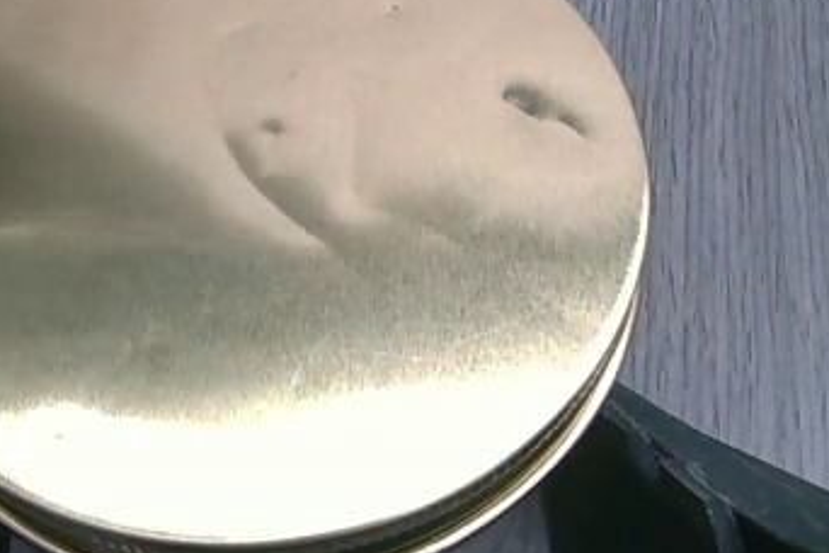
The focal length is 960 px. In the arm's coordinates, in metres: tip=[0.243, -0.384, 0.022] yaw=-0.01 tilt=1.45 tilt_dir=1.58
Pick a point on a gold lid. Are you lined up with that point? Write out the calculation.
Gold lid: at (287, 272)
Going straight down, the gripper lands at: (286, 376)
Offset right in the image ≈ 0.008 m
Offset up in the image ≈ -0.018 m (measured parallel to the ground, though from here the point appears above the landing spot)
Image right, in the arm's axes = (cos(yaw), sin(yaw)) = (cos(-0.01), sin(-0.01)) = (1.000, -0.010)
Image up, in the arm's axes = (-sin(yaw), cos(yaw)) = (0.010, 1.000)
Move = offset right · image right + offset up · image up = 0.008 · (1.000, -0.010) + (-0.018) · (0.010, 1.000) = (0.008, -0.018) m
New position = tip + move = (0.243, -0.384) + (0.008, -0.018) = (0.251, -0.402) m
Length of the move = √(0.008² + (-0.018)²) = 0.01970 m
Lined up (within 0.02 m)? 0.01970 < 0.02, so yes
